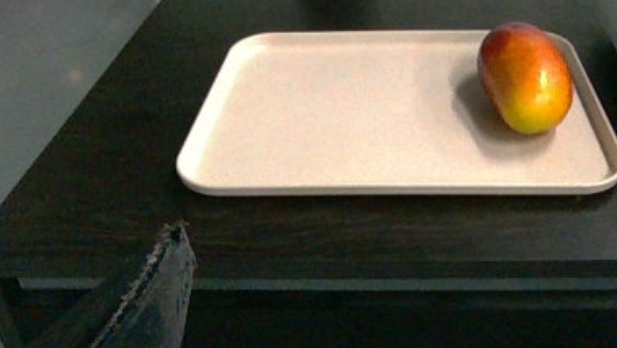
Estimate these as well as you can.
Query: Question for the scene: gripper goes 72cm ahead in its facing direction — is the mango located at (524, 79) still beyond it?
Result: no
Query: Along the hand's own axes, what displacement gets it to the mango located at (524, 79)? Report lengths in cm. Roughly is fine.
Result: It's 8cm to the right, 16cm down and 32cm forward.
